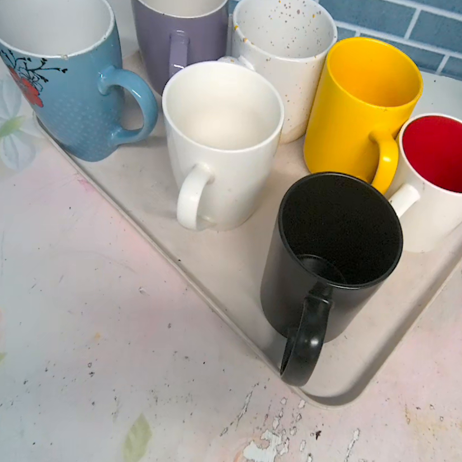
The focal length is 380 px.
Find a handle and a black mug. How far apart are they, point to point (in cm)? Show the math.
Handle: at (199, 177), depth ≈ 24.2 cm
Black mug: at (341, 214), depth ≈ 28.0 cm
Offset in the image plane ≈ 9.9 cm
Depth offset = 28.0 - 24.2 = 3.8 cm
Straight-line distance = √(offset in the image plane² + depth offset²) = √(9.9² + 3.8²) = 10.6 cm
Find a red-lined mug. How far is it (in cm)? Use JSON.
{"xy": [449, 163], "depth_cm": 33.9}
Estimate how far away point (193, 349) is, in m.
0.288
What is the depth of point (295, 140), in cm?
39.2
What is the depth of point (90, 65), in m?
0.267
